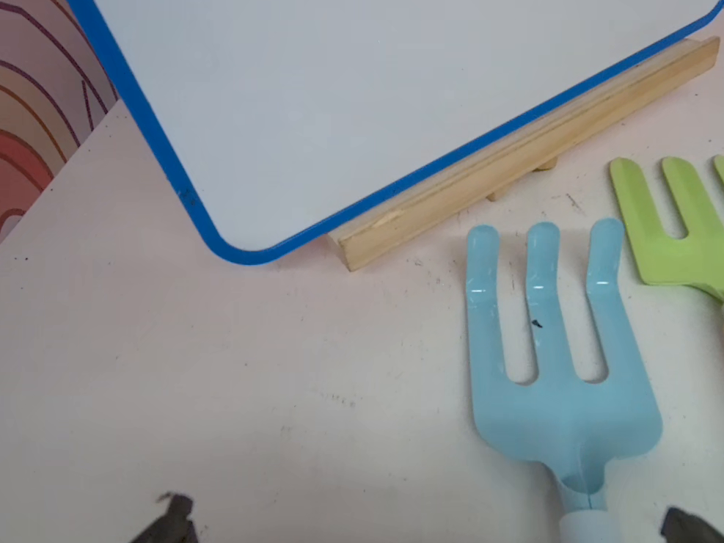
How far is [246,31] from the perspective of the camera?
5.96 inches

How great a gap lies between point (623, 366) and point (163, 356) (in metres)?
0.186

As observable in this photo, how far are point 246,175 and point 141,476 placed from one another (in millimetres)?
108

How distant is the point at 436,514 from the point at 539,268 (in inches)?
3.89

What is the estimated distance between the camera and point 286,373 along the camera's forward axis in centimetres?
20.4

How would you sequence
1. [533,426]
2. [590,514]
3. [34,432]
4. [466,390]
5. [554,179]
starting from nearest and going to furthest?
[590,514] < [533,426] < [466,390] < [34,432] < [554,179]

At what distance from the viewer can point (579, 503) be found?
138 mm

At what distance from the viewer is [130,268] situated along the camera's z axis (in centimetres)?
26.0

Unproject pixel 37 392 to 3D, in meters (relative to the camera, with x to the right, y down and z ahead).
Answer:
(-0.132, 0.047, 0.222)

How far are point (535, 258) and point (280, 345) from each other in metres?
0.112

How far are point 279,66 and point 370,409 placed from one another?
117 millimetres

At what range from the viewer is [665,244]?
205 mm

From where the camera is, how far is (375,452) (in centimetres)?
17.6

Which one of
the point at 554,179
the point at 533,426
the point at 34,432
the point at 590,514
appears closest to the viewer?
the point at 590,514

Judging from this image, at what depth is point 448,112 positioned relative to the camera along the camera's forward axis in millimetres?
199

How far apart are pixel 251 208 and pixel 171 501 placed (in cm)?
9.9

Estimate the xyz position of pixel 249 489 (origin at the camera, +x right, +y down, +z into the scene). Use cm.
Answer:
(-3.8, 7.1, 17.7)

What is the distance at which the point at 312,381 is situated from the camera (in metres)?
0.200

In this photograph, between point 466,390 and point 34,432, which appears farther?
point 34,432

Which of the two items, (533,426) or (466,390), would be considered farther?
(466,390)

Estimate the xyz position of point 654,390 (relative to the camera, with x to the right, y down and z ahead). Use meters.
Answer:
(0.109, 0.041, 0.171)

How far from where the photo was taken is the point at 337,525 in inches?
6.45

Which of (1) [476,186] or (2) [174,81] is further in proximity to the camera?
(1) [476,186]
